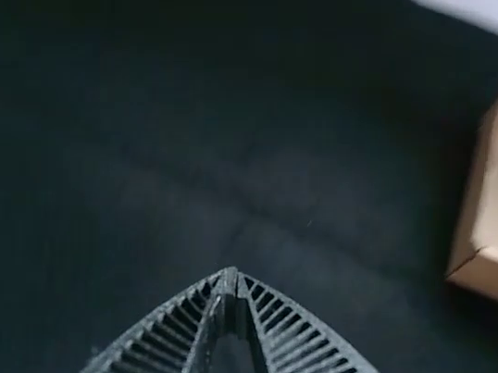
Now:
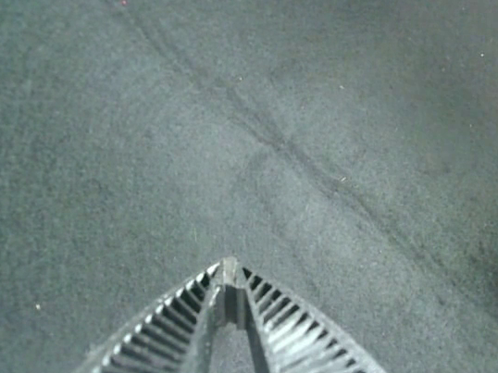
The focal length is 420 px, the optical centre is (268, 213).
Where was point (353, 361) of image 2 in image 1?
on the gripper
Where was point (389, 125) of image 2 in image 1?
[339, 171]
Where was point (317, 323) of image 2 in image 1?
on the gripper
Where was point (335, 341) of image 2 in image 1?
on the gripper
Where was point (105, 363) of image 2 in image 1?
on the gripper
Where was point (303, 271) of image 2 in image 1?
hidden
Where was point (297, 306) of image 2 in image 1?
on the gripper
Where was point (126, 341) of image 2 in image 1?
on the gripper
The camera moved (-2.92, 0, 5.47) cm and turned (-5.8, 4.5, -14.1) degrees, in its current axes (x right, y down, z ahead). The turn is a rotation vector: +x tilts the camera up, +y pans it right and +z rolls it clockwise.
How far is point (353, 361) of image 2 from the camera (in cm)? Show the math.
Same point in image 1: it moves with the camera, so can't triangulate
Depth by eye ≈ 9.0 cm
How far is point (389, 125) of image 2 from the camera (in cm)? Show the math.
Same point in image 1: (339, 171)
Lens distortion: small
With the camera's turn undone = (339, 171) rotated by (5.8, -4.5, 14.1) degrees = (320, 143)
Shift in x = 320 - 389 = -69 px
Pixels from centre = 320 - 268 = 52 px
Depth = (focal length · move right - pixels from centre · move ahead) / shift = (420 · (-2.92) - 52 · 5.47) / (-69) = (-1226.4 - 284.44) / (-69) = -1510.84 / (-69) = 21.9 cm
